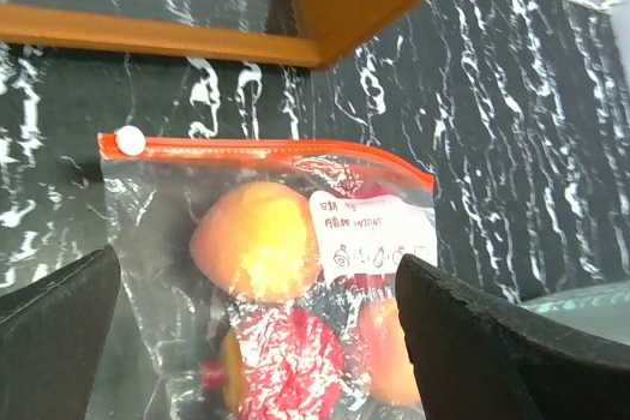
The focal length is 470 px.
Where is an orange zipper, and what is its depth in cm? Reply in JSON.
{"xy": [180, 150], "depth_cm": 26.6}
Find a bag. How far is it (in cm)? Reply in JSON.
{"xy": [261, 249], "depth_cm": 25.8}
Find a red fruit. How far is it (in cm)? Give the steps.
Position in the image: (280, 366)
Opposite edges: (239, 416), (324, 323)
Span in the image = √((324 − 239)² + (416 − 323)²) = 126 px
True span ≈ 6.8 cm
Distance from the camera = focal length × true span ÷ span in the image = 470 × 6.8 ÷ 126 = 25.4 cm
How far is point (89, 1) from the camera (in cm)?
31.0
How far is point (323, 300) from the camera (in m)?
0.260
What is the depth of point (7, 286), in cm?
25.4
